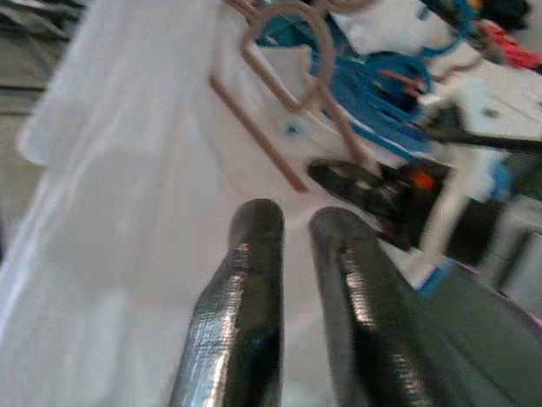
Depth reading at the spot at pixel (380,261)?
about 69 mm
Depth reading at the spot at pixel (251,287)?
about 63 mm
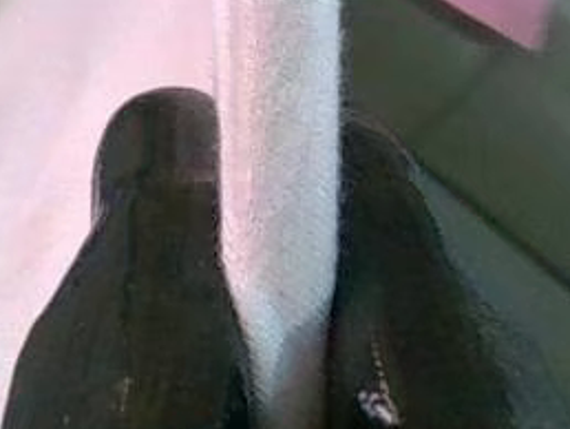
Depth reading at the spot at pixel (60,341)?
about 63 mm
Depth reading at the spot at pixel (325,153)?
about 66 mm
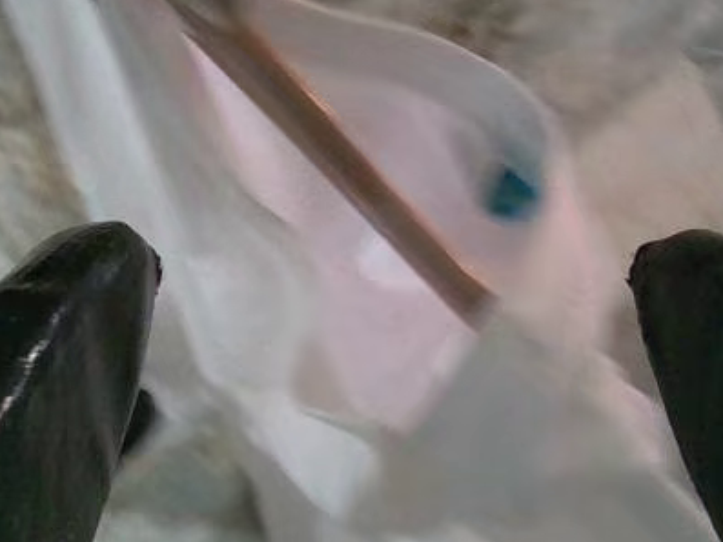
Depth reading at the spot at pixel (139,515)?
about 770 mm
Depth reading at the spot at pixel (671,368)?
about 86 mm
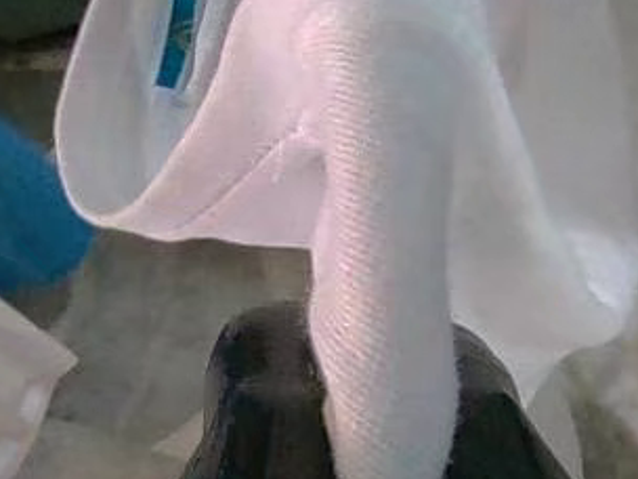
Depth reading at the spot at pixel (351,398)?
about 64 mm
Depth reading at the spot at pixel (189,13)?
about 205 mm
